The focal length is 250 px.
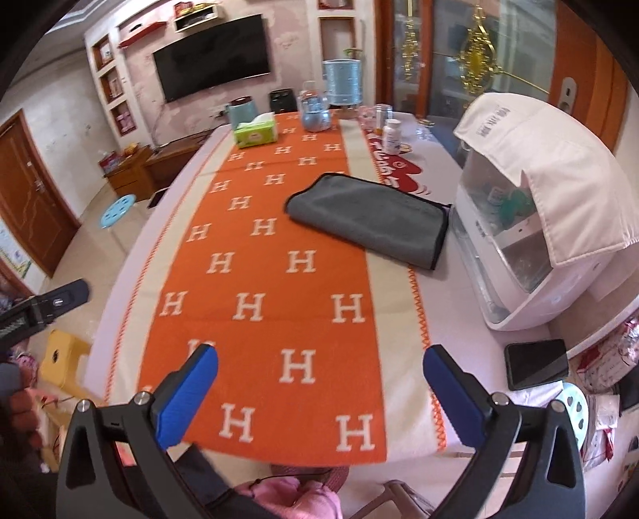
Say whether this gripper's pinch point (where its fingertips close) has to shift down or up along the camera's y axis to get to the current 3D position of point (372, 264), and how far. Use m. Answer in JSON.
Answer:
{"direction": "up", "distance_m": 0.052}

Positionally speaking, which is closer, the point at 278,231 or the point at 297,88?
the point at 278,231

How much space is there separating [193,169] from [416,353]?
80.5 centimetres

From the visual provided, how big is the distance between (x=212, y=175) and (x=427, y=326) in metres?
0.667

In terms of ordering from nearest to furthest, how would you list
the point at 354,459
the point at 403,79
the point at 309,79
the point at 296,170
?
the point at 354,459, the point at 296,170, the point at 403,79, the point at 309,79

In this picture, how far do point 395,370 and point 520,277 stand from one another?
0.203 metres

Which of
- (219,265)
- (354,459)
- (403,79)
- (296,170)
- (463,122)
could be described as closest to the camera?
(354,459)

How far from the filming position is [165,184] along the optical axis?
2082mm

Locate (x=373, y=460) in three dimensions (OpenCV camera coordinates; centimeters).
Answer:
(6.3, 22.1, 22.4)

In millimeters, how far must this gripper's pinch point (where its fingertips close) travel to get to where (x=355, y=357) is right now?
197

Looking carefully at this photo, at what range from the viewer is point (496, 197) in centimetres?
29.4

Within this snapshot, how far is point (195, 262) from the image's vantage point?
0.426 m

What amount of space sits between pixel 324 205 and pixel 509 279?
0.349 m

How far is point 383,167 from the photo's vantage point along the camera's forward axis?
57.6 centimetres

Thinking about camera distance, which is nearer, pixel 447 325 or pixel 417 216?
pixel 447 325

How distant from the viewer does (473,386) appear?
0.072 metres

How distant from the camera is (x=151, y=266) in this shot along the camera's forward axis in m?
0.429

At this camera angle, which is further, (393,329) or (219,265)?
(219,265)

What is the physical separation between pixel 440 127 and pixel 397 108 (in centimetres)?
84.6

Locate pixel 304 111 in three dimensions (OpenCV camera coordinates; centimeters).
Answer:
(-5.3, -56.3, 70.5)

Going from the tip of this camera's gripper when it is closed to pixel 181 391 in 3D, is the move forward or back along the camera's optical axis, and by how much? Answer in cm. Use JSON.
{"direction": "back", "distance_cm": 5.3}

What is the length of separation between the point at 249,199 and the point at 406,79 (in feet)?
3.869

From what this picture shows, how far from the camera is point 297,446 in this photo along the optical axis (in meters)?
0.240

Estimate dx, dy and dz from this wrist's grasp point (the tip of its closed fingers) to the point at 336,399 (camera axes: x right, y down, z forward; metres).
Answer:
(0.019, 0.119, 0.145)

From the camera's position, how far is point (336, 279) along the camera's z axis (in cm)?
38.2

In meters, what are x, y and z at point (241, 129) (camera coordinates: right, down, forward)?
(-0.258, -0.475, 0.669)

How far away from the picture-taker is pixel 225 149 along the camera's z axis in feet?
2.403
